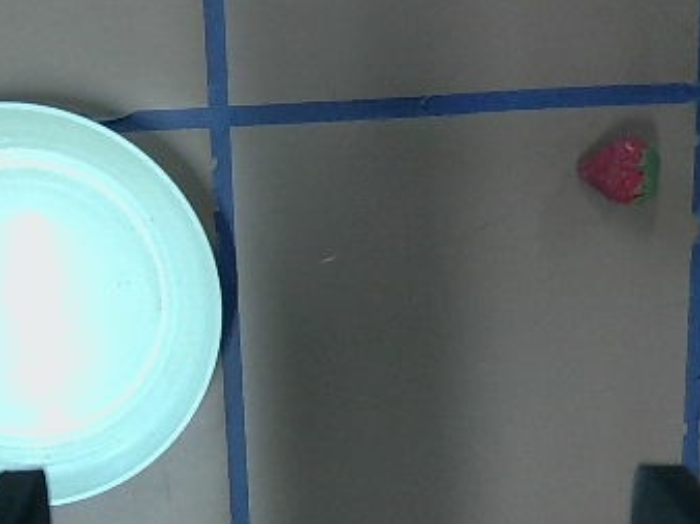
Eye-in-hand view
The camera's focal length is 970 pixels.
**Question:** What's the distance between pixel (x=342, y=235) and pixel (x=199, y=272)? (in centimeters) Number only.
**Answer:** 7.4

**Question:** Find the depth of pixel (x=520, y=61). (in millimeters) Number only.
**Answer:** 477

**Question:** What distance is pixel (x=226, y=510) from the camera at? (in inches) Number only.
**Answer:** 19.9

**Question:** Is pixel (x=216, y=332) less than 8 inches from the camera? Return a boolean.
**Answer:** false

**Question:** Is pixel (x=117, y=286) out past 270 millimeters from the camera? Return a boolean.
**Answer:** true

